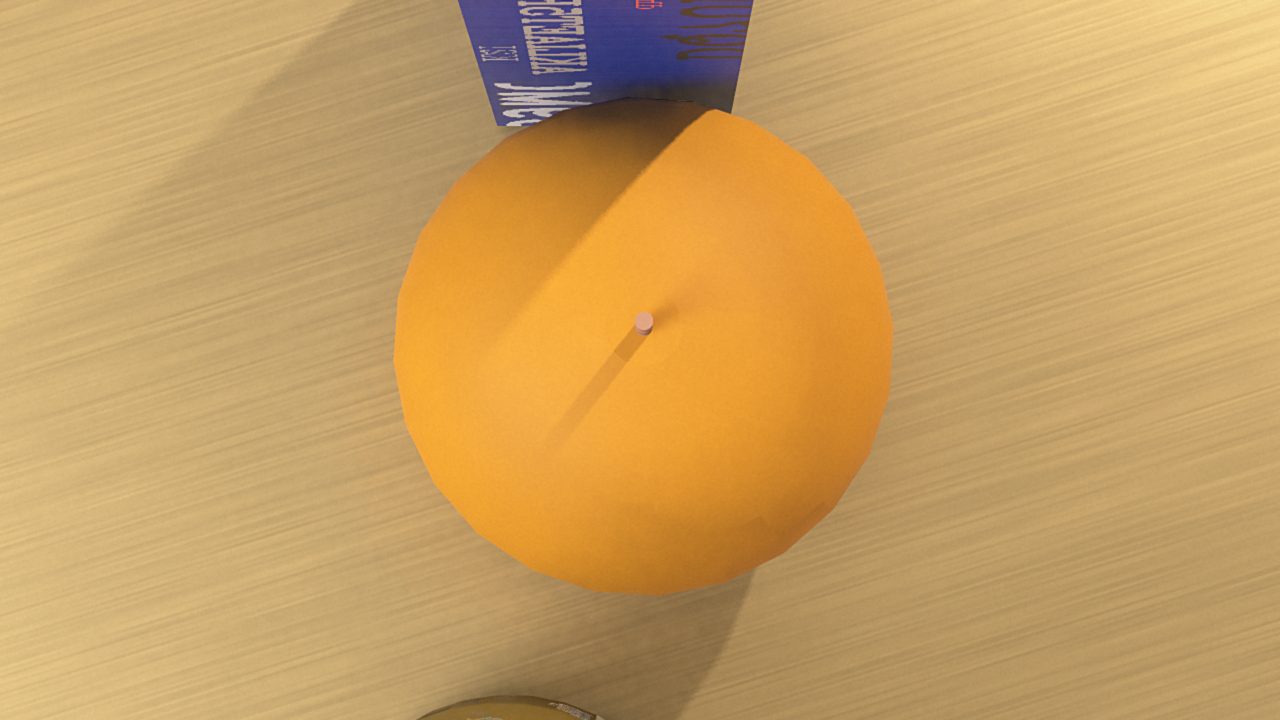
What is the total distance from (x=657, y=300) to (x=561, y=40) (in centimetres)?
3.9

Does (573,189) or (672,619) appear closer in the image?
(573,189)

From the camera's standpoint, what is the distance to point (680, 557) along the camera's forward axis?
0.419 metres

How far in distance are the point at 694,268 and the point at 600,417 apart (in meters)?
0.025

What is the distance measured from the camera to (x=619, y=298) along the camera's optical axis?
1.331ft

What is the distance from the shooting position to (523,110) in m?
0.462

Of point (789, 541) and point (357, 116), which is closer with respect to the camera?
point (789, 541)

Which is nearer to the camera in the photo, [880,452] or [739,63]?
[739,63]

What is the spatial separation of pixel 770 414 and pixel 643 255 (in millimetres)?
29

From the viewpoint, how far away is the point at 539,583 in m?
0.473

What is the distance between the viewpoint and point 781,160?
42.5 centimetres

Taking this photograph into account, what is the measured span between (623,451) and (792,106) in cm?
9.5

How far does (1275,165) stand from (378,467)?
0.516ft

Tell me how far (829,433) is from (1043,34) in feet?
0.324

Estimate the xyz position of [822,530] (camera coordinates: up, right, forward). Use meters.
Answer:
(-0.028, 0.030, 0.473)

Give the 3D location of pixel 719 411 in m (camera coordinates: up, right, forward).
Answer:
(-0.007, 0.011, 0.407)

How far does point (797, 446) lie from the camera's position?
0.414 meters

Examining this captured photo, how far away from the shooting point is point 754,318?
0.408m

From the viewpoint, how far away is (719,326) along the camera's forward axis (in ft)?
1.334

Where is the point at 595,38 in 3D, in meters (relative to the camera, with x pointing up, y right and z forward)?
(0.045, -0.006, 0.401)

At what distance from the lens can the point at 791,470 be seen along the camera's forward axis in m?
0.415
